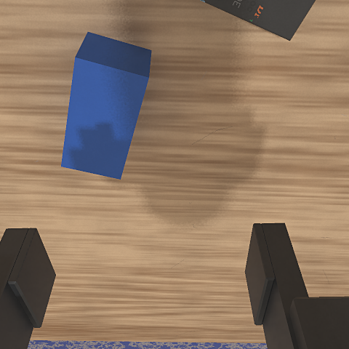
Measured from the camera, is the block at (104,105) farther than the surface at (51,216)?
no
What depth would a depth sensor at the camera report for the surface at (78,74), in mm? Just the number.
186
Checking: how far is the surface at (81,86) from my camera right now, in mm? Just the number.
191
